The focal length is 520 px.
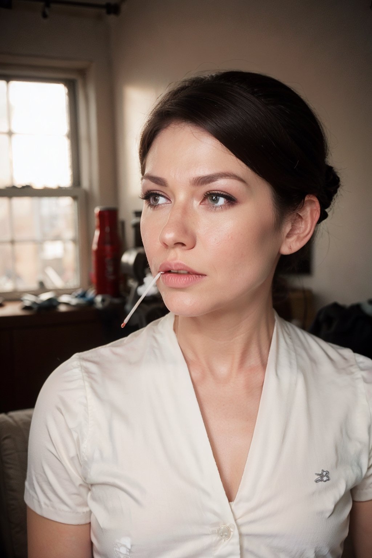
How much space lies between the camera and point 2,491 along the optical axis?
3.70ft

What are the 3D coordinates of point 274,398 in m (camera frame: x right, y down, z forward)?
(0.17, 0.23, 0.98)

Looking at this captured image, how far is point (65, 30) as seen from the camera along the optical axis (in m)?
3.08

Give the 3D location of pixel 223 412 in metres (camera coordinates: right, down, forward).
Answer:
(0.07, 0.25, 0.98)

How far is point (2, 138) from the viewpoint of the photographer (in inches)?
123

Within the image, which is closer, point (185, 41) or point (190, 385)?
point (190, 385)

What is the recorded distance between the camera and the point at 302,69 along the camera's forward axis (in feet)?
5.21

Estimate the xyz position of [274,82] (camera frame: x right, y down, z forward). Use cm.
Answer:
(16, -36, 95)

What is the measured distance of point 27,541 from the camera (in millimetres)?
1066

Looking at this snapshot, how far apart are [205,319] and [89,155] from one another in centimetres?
251

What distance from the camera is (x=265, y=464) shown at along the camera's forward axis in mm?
914

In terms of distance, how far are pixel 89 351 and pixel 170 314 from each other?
0.59 ft

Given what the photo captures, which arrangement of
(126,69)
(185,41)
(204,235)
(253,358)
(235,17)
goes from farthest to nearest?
(126,69), (185,41), (235,17), (253,358), (204,235)

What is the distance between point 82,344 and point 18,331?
317mm

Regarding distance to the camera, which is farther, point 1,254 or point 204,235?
point 1,254

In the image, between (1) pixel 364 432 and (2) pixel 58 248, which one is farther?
(2) pixel 58 248

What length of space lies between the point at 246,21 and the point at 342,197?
759 mm

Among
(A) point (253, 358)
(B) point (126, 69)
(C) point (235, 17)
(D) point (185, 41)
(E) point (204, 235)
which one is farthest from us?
(B) point (126, 69)

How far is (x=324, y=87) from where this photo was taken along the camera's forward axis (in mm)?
1521

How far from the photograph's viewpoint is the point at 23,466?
1.13m

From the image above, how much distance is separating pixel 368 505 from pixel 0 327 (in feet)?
6.34

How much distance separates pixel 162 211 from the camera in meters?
0.94

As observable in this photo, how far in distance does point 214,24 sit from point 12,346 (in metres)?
1.69
